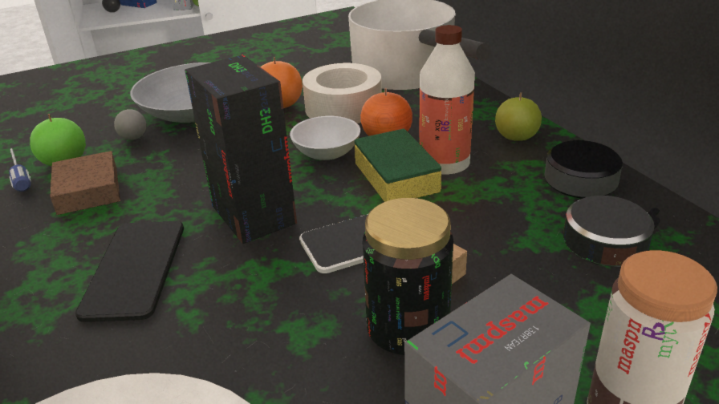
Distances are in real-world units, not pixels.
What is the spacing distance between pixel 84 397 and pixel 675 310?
444 millimetres

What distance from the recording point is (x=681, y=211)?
731mm

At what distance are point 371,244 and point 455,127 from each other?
306mm

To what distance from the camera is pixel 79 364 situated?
0.580m

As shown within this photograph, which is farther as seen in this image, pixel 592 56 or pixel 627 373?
pixel 592 56

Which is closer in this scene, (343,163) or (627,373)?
(627,373)

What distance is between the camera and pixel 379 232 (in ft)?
1.698

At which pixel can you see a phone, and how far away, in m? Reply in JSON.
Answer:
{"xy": [132, 272], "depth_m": 0.670}

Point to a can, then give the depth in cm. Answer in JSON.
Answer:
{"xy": [607, 229], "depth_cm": 65.1}

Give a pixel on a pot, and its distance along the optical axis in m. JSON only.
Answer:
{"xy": [402, 46], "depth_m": 0.994}

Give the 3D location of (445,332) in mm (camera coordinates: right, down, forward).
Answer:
(49, 74, 371)

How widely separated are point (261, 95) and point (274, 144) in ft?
0.188

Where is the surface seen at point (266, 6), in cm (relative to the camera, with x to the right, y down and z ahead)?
(-35.3, -74.8, 250.7)

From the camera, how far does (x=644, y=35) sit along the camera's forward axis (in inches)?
34.01

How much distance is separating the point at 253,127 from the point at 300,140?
225mm

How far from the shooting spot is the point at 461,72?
753 millimetres

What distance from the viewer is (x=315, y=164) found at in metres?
0.852

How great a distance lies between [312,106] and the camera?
3.104 ft

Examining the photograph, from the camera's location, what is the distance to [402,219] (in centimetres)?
53.2

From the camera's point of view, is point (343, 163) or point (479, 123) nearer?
point (343, 163)
